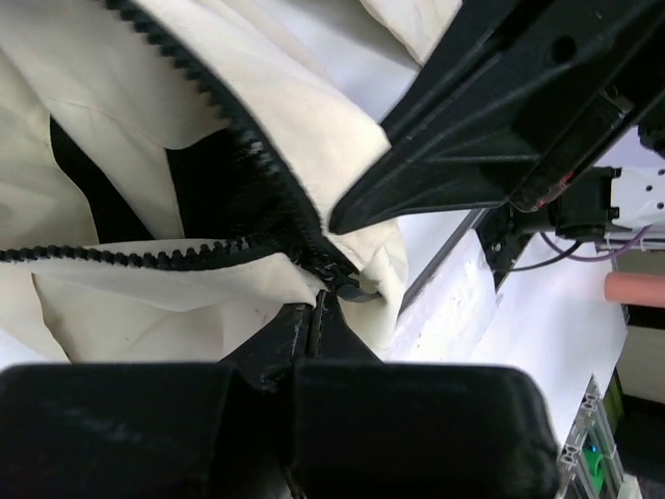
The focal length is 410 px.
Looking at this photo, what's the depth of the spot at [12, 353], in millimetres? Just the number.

234

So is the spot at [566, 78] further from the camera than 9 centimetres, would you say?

yep

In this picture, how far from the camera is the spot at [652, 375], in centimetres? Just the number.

311.0

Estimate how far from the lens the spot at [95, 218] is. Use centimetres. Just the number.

23.4

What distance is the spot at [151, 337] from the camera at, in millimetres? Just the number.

277

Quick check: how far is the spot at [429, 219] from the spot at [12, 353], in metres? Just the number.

0.401

